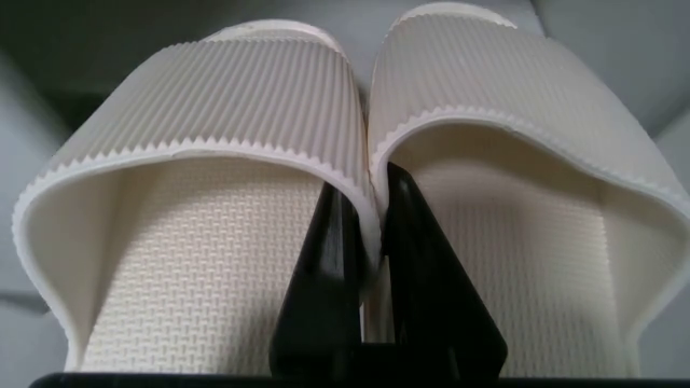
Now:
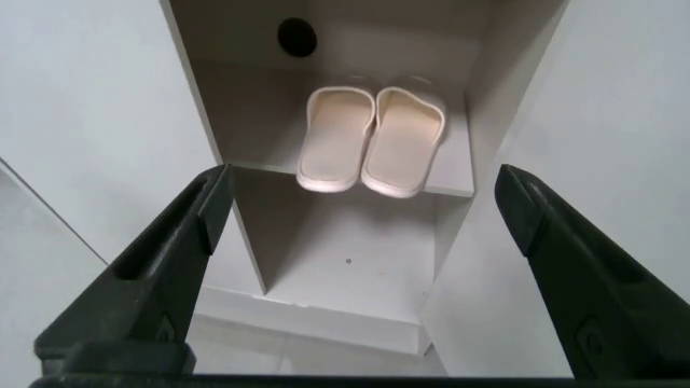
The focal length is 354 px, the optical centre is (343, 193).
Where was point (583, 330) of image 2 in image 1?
on the gripper
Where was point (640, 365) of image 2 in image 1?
on the gripper
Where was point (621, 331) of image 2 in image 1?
on the gripper
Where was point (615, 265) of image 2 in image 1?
on the gripper
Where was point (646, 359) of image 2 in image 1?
on the gripper
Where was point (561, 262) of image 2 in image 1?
on the gripper
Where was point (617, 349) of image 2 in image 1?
on the gripper
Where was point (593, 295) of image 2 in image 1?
on the gripper
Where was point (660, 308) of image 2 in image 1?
on the gripper
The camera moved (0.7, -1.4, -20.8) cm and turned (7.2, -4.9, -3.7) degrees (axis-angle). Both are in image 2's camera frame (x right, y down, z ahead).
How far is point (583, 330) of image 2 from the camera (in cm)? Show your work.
Same point in image 1: it moves with the camera, so can't triangulate
Depth ~ 8.3 cm
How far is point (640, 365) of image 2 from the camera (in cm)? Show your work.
Same point in image 1: it moves with the camera, so can't triangulate
Depth ~ 6.6 cm
